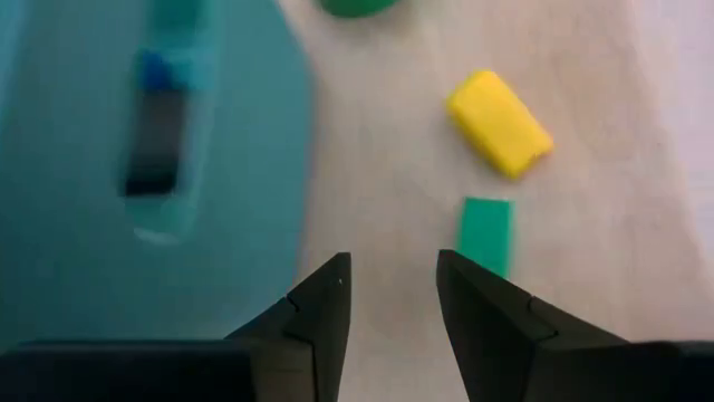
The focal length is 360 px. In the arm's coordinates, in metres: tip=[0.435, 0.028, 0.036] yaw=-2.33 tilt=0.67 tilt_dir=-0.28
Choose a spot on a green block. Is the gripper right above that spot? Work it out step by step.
Green block: at (484, 232)
Where the gripper would land: (415, 269)
Gap right in the image ≈ 0.027 m
Gap up in the image ≈ 0.013 m
Image right, in the arm's axes = (cos(yaw), sin(yaw)) = (cos(-2.33), sin(-2.33)) = (-0.688, -0.725)
Image up, in the arm's axes = (-sin(yaw), cos(yaw)) = (0.725, -0.688)
Move = gap right · image right + gap up · image up = 0.027 · (-0.688, -0.725) + 0.013 · (0.725, -0.688) = (-0.009, -0.029) m
Target = tip + move = (0.435, 0.028) + (-0.009, -0.029) = (0.426, -0.001) m
Distance to move = √((-0.009)² + (-0.029)²) = 0.030 m
Lined up (within 0.02 m)? 0.030 ≥ 0.02, so no
